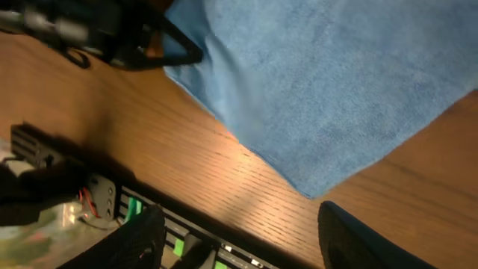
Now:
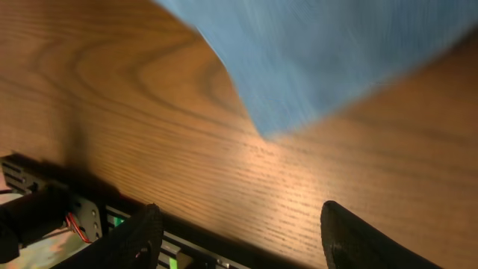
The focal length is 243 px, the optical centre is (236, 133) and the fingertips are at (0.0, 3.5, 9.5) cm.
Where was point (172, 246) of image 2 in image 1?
[181, 229]
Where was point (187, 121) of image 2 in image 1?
[215, 127]
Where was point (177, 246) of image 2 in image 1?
[186, 229]
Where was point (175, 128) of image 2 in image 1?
[203, 131]
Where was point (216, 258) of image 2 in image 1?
[220, 242]
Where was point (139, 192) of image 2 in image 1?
[155, 179]
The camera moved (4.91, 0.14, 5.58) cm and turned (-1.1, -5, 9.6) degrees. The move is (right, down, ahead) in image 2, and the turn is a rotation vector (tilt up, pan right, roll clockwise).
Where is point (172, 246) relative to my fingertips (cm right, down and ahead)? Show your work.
Same point in image 1: (181, 229)
Lens distortion: small
With the camera's turn undone = (181, 229) rotated by (1.1, 5, -9.6) degrees = (219, 228)
Shift in x = 219 − 172 = 47 px
Pixels from centre = 219 − 236 = -17 px
Depth = (focal length × move right − pixels from centre × move ahead) / shift = (243 × 4.91 − (-17) × 5.58) / 47 = (1193.13 − (-94.86)) / 47 = 1287.99 / 47 = 27.4 cm
Right of the camera ≈ -7.4 cm
Down from the camera ≈ 12.9 cm
Offset = (right, down, depth) − fingertips = (-7.4, 12.9, 27.4) − (0.0, 3.5, 9.5) = (-7.4, 9.4, 17.9) cm
Between the fingers? no
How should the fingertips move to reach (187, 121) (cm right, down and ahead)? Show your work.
Same point in image 1: (215, 127)
Lens distortion: small
With the camera's turn undone = (215, 127) rotated by (1.1, 5, -9.6) degrees = (235, 124)
Shift in x = 235 − 187 = 48 px
Pixels from centre = 235 − 236 = -1 px
Depth = (focal length × move right − pixels from centre × move ahead) / shift = (243 × 4.91 − (-1) × 5.58) / 48 = (1193.13 − (-5.58)) / 48 = 1198.71 / 48 = 25.0 cm
Right of the camera = (x − centre x) × depth / focal length = (187 − 236) × 25.0 / 243 = -5.0 cm
Down from the camera = (y − centre y) × depth / focal length = (121 − 133) × 25.0 / 243 = -1.2 cm
Offset = (right, down, depth) − fingertips = (-5.0, -1.2, 25.0) − (0.0, 3.5, 9.5) = (-5.0, -4.7, 15.5) cm
Between the fingers? no
